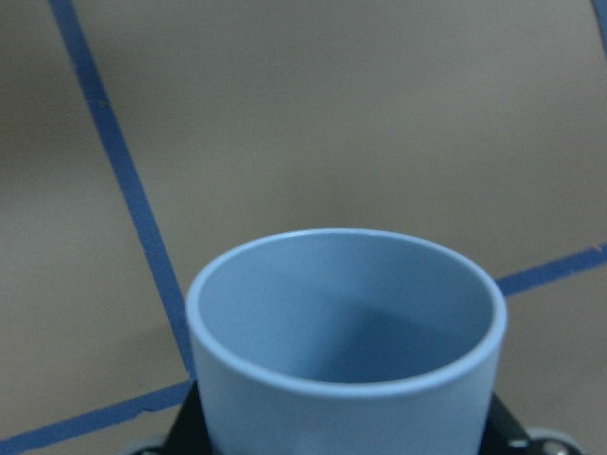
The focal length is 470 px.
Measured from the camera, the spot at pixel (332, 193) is 0.223 metres away.
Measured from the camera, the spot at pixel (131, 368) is 0.226 metres away.
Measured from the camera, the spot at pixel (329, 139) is 0.221 metres away.
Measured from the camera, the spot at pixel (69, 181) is 0.217 metres away.
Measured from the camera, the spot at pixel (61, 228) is 0.219 metres away.
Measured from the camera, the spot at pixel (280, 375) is 0.113 metres away.
